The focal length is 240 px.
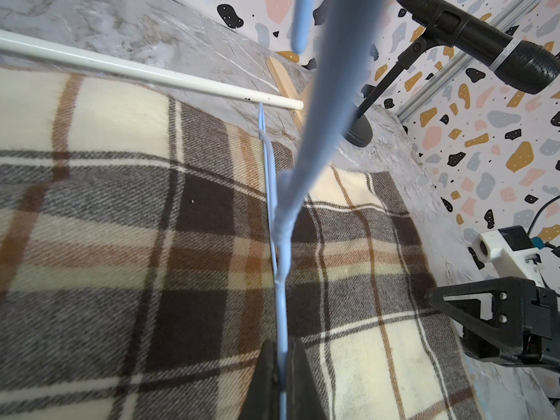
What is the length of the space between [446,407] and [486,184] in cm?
54.2

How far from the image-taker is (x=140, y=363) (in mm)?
124

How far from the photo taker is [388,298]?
0.852 ft

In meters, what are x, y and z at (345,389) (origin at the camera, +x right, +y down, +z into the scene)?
(0.056, 0.142, 0.192)

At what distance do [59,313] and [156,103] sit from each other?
0.155 m

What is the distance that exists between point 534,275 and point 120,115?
42.4 cm

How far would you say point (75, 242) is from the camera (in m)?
0.129

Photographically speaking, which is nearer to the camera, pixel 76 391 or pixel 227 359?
pixel 76 391

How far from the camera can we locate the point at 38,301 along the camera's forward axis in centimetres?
11.5

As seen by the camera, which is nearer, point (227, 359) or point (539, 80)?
point (227, 359)

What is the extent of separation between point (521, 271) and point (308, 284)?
0.245 m

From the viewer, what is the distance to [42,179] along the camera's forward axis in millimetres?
138

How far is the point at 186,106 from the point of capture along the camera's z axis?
0.722 feet

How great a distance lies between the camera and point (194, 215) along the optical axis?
0.569 ft

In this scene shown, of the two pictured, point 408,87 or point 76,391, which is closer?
point 76,391

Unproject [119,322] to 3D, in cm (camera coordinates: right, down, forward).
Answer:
(-8.6, 5.7, 12.6)

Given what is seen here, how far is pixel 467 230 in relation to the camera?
598 mm
